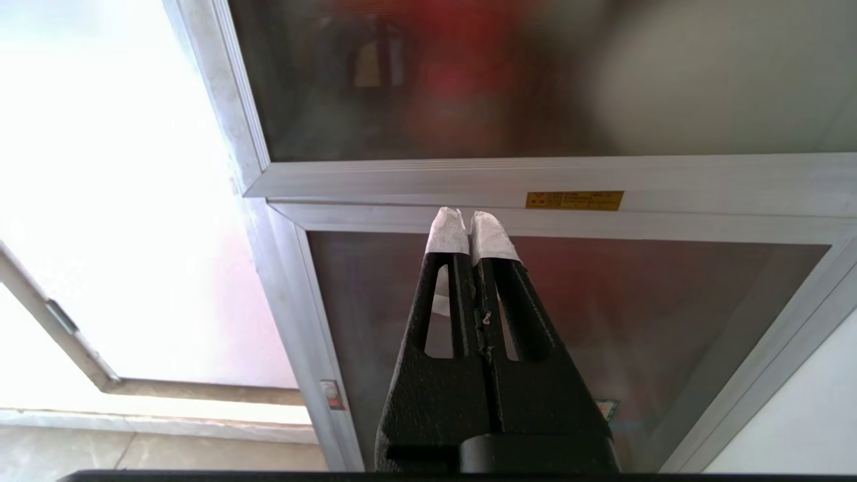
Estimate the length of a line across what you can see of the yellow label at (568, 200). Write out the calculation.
Actual size ≈ 8.4 cm
Endpoints: (526, 200), (620, 200)
Size in the image = 620 − 526 = 94 px
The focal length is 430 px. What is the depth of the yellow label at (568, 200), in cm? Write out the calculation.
Distance from the camera = focal length × actual size / size in the image = 430 × 8.4 / 94 = 38.4 cm
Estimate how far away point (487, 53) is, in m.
0.325
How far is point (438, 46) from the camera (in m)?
0.325
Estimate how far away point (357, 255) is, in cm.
46.4
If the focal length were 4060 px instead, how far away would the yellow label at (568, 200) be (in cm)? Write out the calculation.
Distance from the camera = focal length × actual size / size in the image = 4060 × 8.4 / 94 = 362.8 cm
